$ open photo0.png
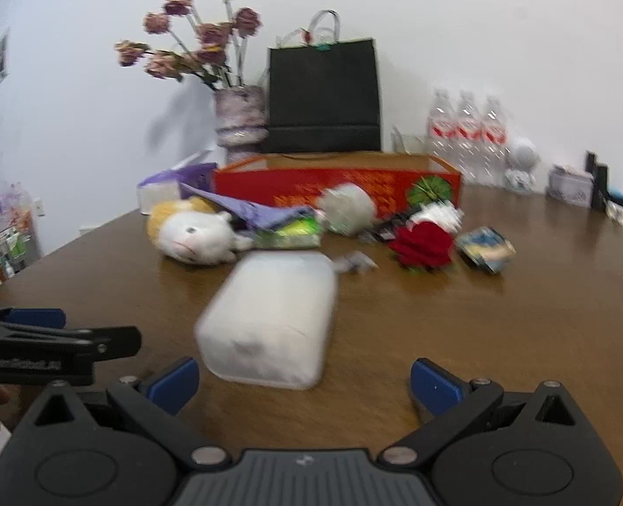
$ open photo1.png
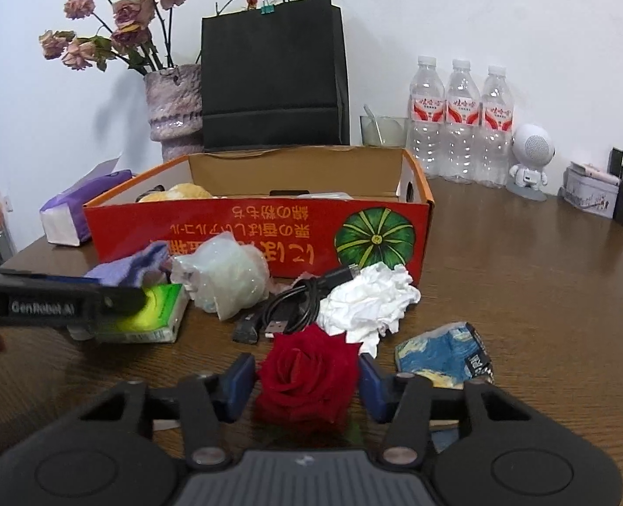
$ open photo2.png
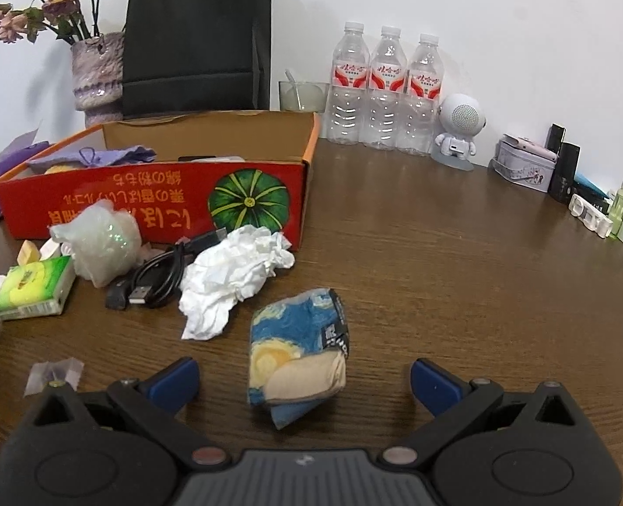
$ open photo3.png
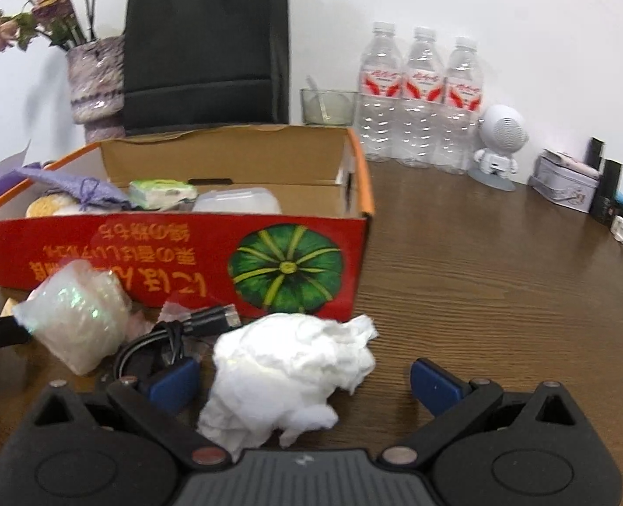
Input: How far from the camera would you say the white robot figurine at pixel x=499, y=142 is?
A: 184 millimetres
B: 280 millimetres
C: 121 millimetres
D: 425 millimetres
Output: D: 425 millimetres
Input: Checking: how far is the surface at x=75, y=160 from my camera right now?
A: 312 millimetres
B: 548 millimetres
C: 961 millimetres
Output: A: 312 millimetres
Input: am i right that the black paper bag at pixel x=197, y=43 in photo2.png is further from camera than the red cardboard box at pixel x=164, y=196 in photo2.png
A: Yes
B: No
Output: A: Yes
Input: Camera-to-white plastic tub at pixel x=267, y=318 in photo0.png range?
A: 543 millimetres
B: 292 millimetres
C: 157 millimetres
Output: C: 157 millimetres
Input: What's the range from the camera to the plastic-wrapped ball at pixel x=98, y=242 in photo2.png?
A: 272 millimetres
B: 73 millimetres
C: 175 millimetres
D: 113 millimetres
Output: C: 175 millimetres
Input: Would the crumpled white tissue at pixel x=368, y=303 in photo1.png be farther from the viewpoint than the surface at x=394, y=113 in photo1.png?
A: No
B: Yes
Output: A: No
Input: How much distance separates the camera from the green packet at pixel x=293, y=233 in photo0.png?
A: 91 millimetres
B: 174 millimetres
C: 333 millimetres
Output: C: 333 millimetres
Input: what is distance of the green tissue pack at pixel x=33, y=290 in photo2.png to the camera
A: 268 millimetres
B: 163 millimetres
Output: B: 163 millimetres
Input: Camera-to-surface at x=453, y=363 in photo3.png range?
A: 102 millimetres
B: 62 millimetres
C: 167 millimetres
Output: C: 167 millimetres
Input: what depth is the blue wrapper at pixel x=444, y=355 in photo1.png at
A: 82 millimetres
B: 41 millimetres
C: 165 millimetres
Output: C: 165 millimetres
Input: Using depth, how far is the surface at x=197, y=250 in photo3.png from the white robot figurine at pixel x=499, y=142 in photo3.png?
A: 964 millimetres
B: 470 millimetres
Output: B: 470 millimetres
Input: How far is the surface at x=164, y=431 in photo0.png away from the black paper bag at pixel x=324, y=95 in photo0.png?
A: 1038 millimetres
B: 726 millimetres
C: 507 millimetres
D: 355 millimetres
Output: B: 726 millimetres
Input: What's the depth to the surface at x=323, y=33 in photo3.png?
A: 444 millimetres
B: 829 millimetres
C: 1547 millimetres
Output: A: 444 millimetres
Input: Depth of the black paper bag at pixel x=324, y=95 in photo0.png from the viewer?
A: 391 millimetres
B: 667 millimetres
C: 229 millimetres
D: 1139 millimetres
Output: B: 667 millimetres
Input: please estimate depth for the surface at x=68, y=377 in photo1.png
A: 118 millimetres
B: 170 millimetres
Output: B: 170 millimetres
